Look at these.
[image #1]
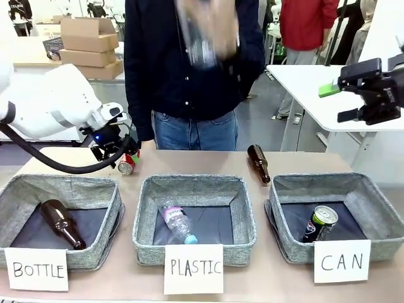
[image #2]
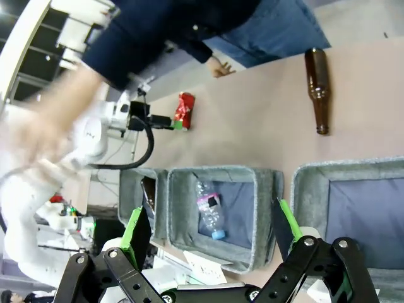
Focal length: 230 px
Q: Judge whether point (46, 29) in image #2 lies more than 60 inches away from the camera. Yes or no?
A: yes
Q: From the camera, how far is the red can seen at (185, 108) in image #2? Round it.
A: 30 inches
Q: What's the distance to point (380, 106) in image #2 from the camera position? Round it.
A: 14 inches
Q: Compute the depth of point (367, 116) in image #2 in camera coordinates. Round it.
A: 14 inches
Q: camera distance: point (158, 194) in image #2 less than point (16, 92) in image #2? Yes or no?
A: yes
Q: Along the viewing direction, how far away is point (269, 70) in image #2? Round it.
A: 23 inches
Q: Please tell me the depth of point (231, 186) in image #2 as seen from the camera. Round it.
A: 23 inches
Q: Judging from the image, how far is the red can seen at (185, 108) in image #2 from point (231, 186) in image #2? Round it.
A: 13 inches
